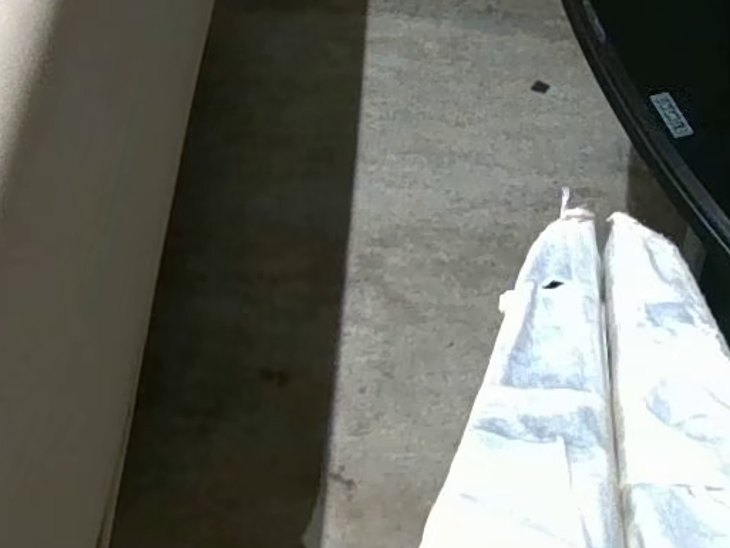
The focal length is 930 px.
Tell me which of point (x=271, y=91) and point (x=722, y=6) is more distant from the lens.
point (x=271, y=91)
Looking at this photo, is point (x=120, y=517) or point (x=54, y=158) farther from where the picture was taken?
point (x=120, y=517)
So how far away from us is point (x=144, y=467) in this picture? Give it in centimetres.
77.0 cm
